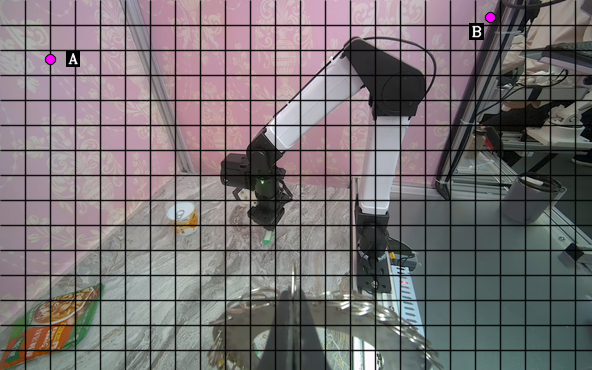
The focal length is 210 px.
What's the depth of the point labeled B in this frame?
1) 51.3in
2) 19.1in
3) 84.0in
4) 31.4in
2

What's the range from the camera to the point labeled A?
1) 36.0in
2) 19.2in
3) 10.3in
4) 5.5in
2

